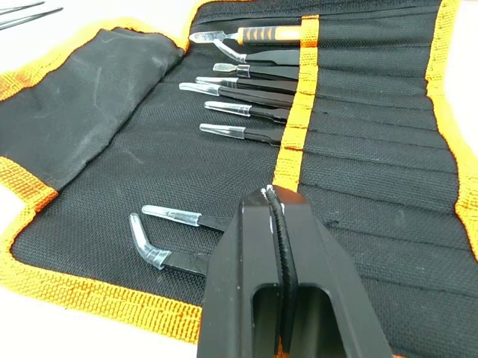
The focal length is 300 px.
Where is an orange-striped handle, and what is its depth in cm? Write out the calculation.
Pixel: (266, 35)
Edges: (238, 35), (300, 34)
Apparent size = √((300 - 238)² + (35 - 34)²) = 62 px
Physical size ≈ 3.9 cm
Distance = focal length × physical size / apparent size = 300 × 3.9 / 62 = 18.9 cm
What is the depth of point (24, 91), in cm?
13.8
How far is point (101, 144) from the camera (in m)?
0.14
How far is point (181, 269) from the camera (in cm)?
9.8
